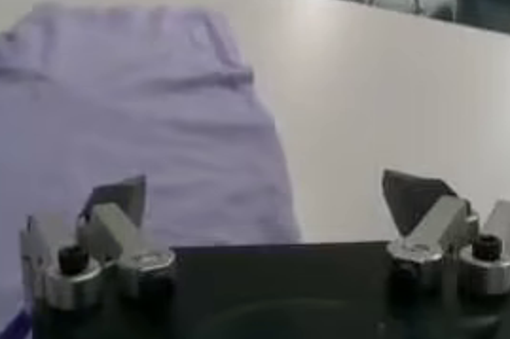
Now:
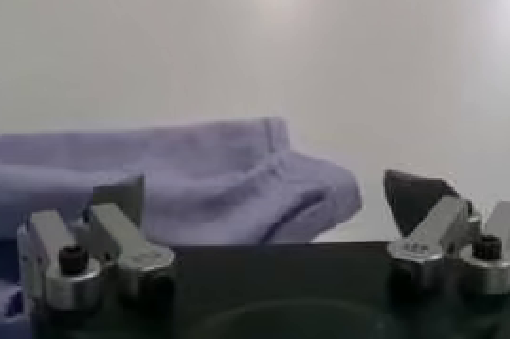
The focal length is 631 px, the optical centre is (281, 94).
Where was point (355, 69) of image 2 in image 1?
[378, 125]
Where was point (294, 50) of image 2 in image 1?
[316, 98]
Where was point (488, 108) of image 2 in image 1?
out of view
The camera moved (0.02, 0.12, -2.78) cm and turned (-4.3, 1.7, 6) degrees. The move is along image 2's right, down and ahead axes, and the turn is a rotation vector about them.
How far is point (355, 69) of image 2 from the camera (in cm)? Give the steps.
Same point in image 1: (378, 125)
Lens distortion: small
With the camera's turn undone = (378, 125) rotated by (4.3, -1.7, -6) degrees = (359, 68)
Parallax in x = 359 - 355 = 4 px, too small to triangulate
Depth by eye ~ 45.5 cm
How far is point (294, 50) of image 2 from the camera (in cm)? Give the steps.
Same point in image 1: (316, 98)
Lens distortion: small
With the camera's turn undone = (316, 98) rotated by (4.3, -1.7, -6) degrees = (295, 48)
Parallax in y = 48 - 50 = -2 px, too small to triangulate
Depth by eye ~ 46.8 cm
